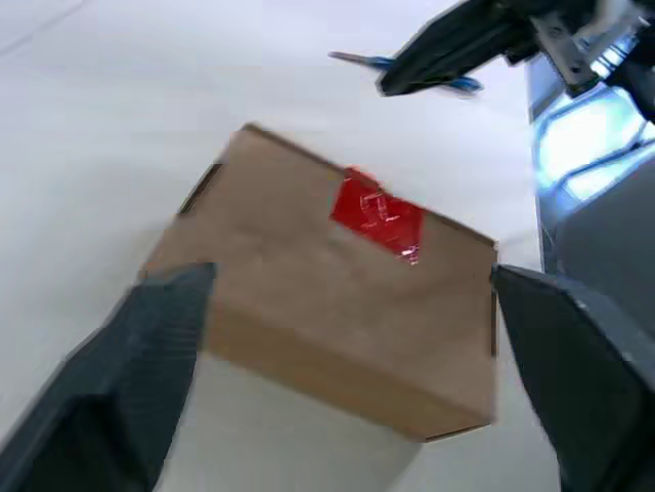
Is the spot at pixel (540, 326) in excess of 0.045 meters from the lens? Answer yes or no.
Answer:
Yes
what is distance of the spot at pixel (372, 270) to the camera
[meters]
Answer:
0.162
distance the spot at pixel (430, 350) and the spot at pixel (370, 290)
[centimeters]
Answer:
3.2
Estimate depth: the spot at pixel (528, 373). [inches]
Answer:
3.2
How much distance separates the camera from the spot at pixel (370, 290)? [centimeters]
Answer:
15.7
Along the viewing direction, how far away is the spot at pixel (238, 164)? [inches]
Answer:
6.7
